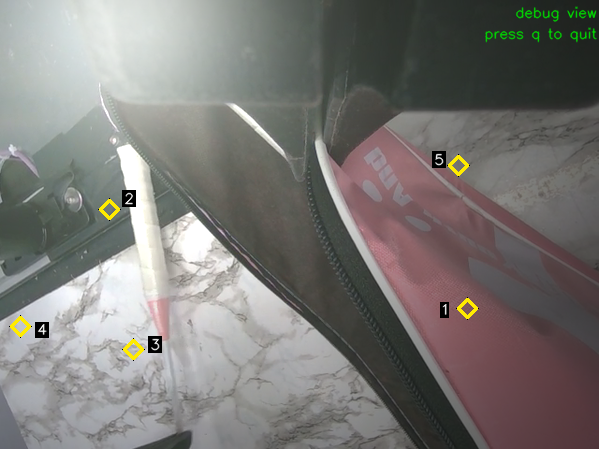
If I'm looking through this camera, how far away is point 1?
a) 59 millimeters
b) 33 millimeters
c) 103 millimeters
c)
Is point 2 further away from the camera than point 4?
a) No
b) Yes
a)
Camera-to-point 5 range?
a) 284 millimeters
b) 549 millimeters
a)
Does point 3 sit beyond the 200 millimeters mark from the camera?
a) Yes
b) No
a)
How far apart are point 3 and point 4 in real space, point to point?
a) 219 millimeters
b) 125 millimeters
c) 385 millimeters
a)
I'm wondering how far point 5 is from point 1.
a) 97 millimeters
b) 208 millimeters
b)
